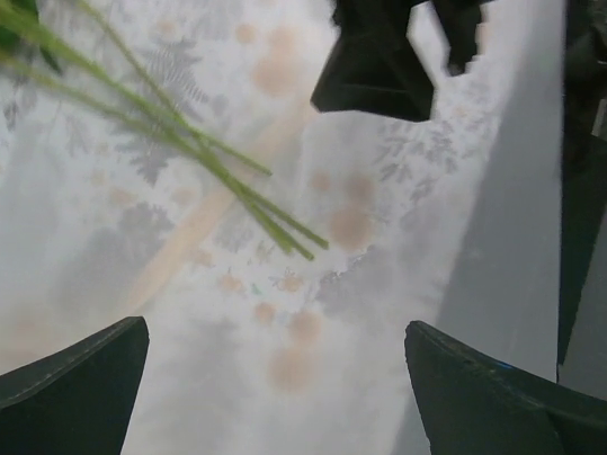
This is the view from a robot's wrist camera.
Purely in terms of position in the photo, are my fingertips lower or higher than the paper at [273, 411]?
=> Higher
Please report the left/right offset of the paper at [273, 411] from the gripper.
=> Left 0.4 cm
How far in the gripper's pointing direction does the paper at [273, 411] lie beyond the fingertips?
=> 7.6 cm
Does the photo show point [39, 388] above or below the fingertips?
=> Below
